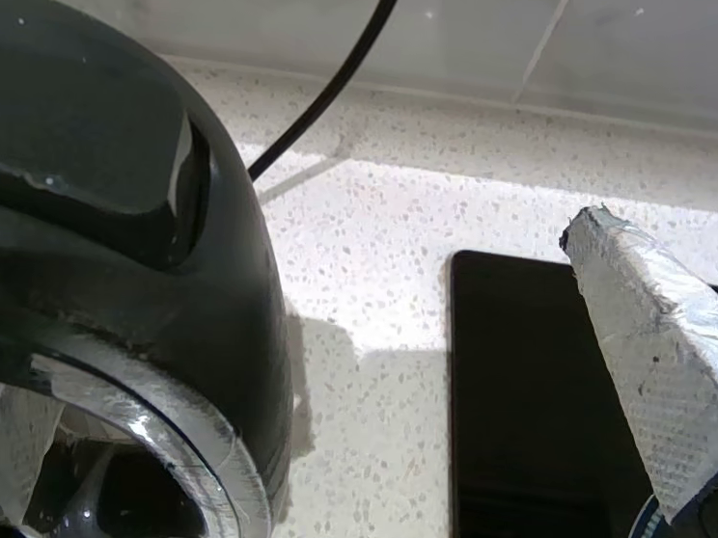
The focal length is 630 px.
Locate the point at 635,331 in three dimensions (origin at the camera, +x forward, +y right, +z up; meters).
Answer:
(0.105, 0.043, -0.010)

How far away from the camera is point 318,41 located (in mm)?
305

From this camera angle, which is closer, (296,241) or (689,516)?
(689,516)

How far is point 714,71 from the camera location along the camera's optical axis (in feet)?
1.033

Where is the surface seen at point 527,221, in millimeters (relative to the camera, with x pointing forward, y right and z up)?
(353, 89, 26)

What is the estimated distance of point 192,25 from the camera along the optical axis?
297mm

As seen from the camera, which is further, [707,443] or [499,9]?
[499,9]

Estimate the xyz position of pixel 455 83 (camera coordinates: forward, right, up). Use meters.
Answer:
(0.326, 0.048, 0.094)

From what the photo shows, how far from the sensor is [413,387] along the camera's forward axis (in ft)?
0.964

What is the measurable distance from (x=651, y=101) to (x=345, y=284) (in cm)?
17.7

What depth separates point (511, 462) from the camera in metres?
0.281

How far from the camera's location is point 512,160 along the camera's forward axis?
13.65 inches

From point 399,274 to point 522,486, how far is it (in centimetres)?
11.2

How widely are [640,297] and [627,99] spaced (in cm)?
26.0

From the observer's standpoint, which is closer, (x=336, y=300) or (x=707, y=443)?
(x=707, y=443)

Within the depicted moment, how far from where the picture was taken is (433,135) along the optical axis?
0.343 m

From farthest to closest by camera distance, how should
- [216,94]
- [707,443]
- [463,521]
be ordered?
[216,94] → [463,521] → [707,443]

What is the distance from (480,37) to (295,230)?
127 millimetres

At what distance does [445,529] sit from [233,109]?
0.754ft

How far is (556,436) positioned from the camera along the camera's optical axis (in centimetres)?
29.2

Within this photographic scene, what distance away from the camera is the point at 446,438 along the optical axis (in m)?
0.284

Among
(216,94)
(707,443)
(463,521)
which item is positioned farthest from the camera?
(216,94)

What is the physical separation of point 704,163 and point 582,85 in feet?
0.309
